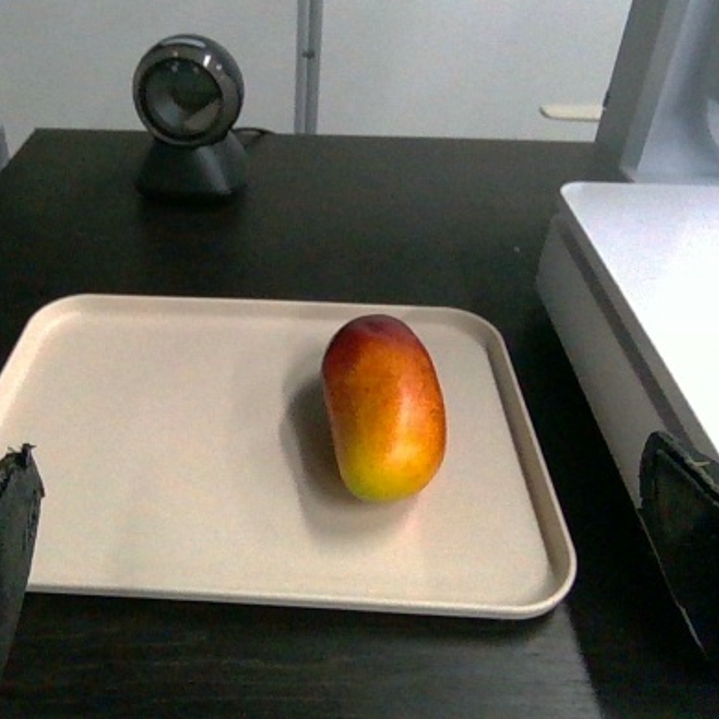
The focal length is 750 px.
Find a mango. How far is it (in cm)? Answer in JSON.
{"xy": [381, 385], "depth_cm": 36.6}
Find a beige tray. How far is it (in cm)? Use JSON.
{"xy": [170, 414], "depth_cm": 42.6}
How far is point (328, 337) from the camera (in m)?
0.48
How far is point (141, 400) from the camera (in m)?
0.44
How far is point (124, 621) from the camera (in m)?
0.32
